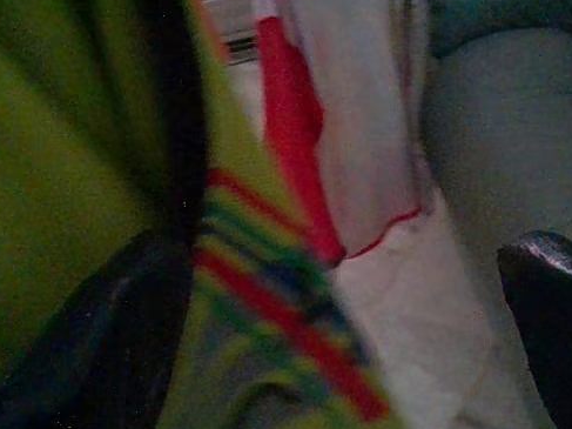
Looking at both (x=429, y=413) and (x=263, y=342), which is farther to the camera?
(x=429, y=413)

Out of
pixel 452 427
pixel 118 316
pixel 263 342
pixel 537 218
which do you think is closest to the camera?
pixel 118 316

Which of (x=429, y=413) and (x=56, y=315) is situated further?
(x=429, y=413)

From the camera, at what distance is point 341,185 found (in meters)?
0.671

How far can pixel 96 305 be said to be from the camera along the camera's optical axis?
71mm

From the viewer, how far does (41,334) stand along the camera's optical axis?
0.227 feet

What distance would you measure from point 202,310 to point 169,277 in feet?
0.064

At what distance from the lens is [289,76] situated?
53.9cm

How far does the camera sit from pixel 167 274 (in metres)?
0.088

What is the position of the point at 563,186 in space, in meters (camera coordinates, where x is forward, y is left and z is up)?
(0.498, -0.305, 0.031)

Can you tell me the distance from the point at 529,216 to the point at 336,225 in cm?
26.7

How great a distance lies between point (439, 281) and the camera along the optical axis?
88.8 centimetres

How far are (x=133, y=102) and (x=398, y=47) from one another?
0.702 meters

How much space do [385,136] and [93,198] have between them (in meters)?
0.664

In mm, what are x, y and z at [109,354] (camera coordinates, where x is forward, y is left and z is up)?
(67, 25, -20)

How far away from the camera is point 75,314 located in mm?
70

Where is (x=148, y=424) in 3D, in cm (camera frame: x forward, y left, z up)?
(8.0, 2.3, -3.6)

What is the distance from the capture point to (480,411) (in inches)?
29.65

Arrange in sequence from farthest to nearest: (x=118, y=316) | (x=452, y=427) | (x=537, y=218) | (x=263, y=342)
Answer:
1. (x=452, y=427)
2. (x=537, y=218)
3. (x=263, y=342)
4. (x=118, y=316)

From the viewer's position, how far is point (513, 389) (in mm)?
761

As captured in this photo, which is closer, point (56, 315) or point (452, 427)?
point (56, 315)

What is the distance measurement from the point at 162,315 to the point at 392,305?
840 mm

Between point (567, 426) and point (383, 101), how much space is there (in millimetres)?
665
